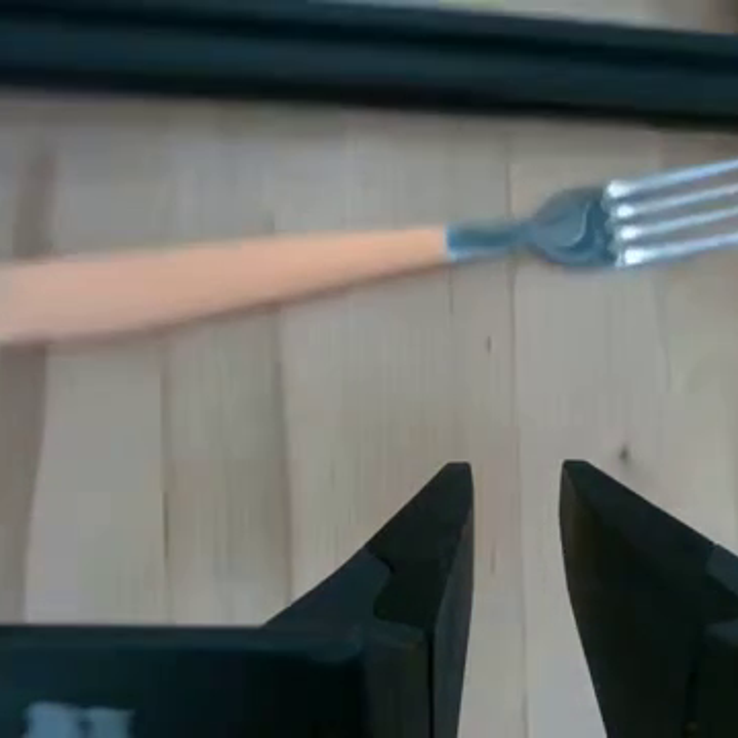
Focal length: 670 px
Query: Would the gripper be moving away from the fork @ [624, 224] if it traveled left? Answer yes or no.
Result: Yes
Query: Which lateral side of the fingertips, as seen in the photo, is the black frame rail @ [435, 60] on?
Result: Left
Query: Which direction in the image, down or up, should the black frame rail @ [435, 60] be moved toward the fork @ [624, 224]?
Result: Down
Query: Will the fingertips stop short of the fork @ [624, 224] if the gripper is pushed forward 6 centimetres? Answer yes or no.
Result: Yes
